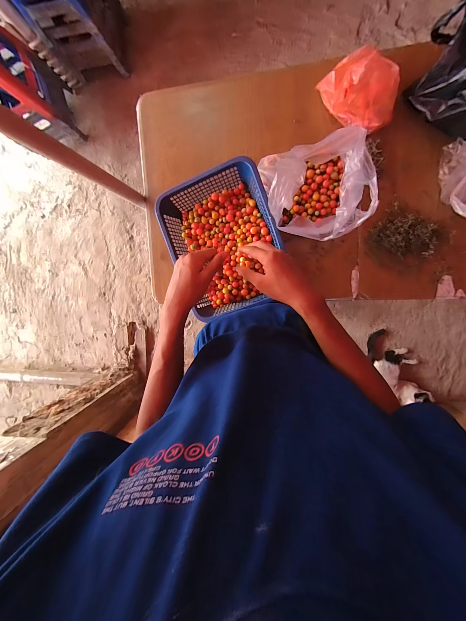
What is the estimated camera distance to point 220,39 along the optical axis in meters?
1.345

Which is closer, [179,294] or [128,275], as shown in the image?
[179,294]

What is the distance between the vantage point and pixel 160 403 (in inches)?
13.95

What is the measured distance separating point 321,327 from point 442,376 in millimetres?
1507

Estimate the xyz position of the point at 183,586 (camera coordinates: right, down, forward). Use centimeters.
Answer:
(-2.6, 14.7, 11.9)

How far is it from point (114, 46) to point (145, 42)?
9.53 inches

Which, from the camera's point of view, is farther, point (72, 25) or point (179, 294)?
point (72, 25)

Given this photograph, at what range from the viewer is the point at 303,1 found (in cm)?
124.9

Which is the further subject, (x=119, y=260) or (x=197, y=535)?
(x=119, y=260)

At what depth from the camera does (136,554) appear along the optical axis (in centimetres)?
13.6

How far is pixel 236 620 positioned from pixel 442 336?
1.702 m

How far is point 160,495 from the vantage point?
164 millimetres

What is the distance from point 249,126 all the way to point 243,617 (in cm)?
82.2

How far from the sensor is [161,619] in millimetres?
110

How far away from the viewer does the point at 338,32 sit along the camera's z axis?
1.209m

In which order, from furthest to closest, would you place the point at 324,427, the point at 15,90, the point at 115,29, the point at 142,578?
the point at 115,29 > the point at 15,90 > the point at 324,427 > the point at 142,578

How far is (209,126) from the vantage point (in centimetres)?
63.2

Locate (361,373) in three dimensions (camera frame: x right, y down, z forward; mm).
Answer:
(197, 96, 342)

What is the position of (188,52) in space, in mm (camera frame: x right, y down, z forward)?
(-272, -1577, 1366)

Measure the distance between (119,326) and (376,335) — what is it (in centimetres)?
165.0

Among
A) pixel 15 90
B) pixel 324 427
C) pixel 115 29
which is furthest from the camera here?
pixel 115 29

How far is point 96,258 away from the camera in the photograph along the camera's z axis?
1533 millimetres

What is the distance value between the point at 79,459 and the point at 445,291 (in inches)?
32.81
